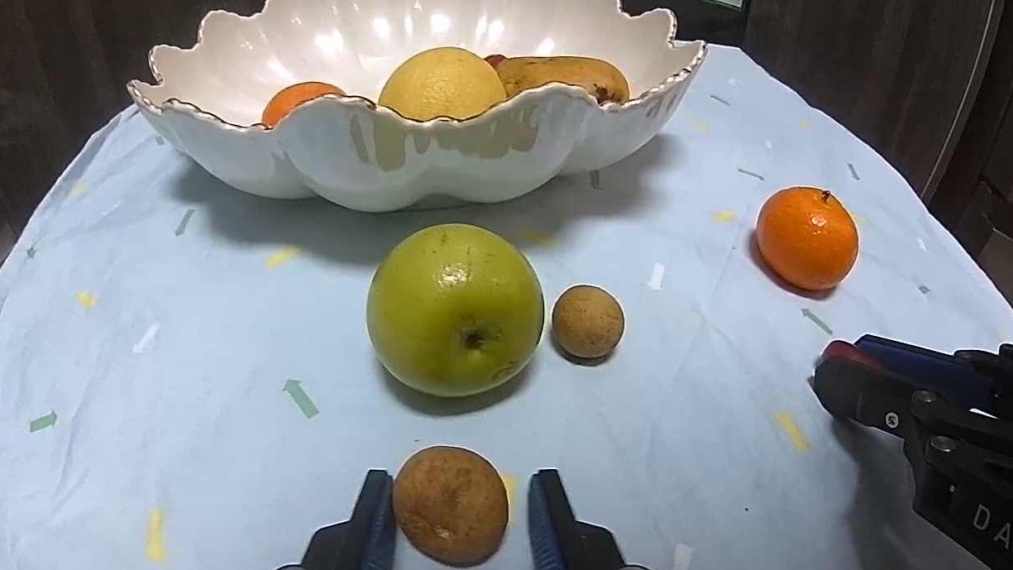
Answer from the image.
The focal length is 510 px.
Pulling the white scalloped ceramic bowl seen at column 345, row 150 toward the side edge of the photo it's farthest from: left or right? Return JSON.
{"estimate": "right"}

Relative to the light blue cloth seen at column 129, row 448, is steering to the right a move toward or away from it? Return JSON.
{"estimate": "away from"}

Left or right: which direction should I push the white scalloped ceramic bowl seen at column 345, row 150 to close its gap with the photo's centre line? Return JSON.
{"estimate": "right"}

